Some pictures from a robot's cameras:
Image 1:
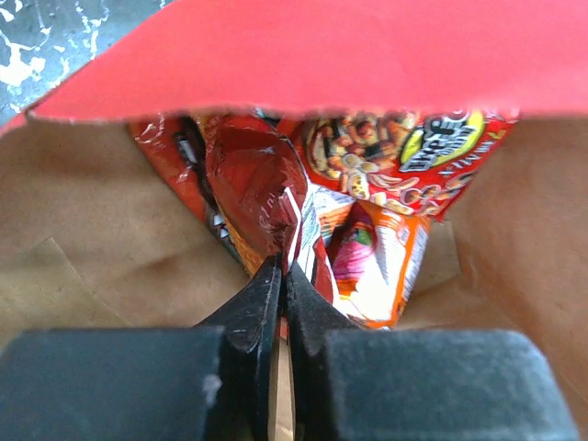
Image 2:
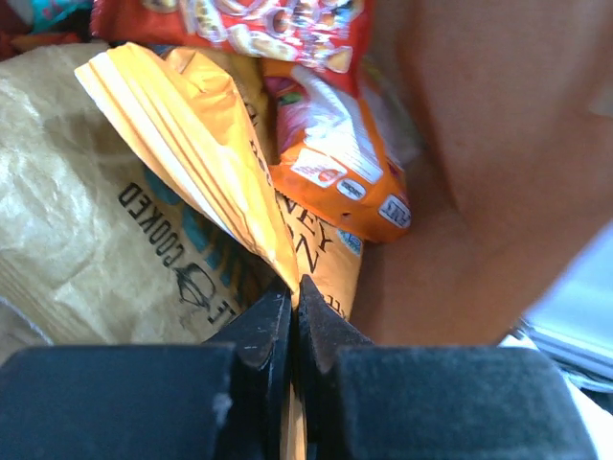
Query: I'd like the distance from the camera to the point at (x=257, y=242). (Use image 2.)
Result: The point at (x=257, y=242) sits about 4.8 in away.
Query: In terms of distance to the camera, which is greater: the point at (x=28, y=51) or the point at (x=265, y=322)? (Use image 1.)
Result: The point at (x=28, y=51).
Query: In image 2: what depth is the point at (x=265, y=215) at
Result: Approximately 4.9 in.
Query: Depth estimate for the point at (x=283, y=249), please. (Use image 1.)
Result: The camera is 5.1 in from the point at (x=283, y=249).
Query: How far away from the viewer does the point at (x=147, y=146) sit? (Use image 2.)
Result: Its depth is about 4.5 in.
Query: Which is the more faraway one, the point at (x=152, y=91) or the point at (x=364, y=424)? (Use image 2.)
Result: The point at (x=152, y=91).
